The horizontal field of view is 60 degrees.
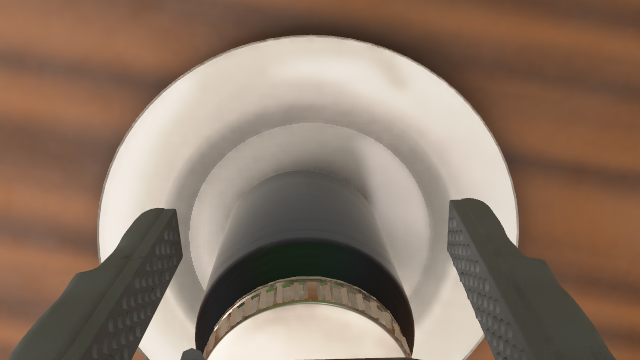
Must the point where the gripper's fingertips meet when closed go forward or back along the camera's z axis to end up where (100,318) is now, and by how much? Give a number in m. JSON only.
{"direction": "back", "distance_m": 0.055}

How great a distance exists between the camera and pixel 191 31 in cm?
25.0

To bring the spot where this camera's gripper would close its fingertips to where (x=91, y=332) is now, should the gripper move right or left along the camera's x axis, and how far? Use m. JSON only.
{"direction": "left", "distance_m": 0.043}

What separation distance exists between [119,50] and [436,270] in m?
0.18

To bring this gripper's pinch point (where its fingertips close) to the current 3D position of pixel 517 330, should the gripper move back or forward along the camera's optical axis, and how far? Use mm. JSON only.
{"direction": "back", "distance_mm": 63}

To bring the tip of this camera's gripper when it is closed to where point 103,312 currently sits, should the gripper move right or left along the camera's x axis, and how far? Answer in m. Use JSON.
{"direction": "left", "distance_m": 0.043}

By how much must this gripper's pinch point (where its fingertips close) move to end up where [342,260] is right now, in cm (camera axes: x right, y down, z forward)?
(0.9, 1.1, 0.8)

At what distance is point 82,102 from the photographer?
0.842ft

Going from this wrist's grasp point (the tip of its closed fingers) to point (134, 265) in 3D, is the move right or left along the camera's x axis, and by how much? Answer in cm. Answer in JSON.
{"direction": "left", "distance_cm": 4.3}

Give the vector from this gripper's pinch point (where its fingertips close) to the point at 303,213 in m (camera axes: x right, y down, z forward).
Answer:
(-0.004, -0.003, 0.034)

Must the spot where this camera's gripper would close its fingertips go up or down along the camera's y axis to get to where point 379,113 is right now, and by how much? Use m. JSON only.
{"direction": "up", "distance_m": 0.045}

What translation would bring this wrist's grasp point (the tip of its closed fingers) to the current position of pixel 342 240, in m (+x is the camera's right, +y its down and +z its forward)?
(0.010, 0.005, 0.015)

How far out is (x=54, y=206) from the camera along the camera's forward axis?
270 millimetres

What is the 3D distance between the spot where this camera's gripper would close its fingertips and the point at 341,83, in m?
0.10

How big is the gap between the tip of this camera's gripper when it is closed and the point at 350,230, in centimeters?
3.1

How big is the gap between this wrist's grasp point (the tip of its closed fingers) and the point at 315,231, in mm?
18

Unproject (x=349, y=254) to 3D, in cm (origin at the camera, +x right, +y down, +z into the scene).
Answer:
(1.0, 2.4, 17.8)

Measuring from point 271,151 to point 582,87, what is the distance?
0.15 meters

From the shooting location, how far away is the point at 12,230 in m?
0.27

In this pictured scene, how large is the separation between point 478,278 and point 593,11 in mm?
184
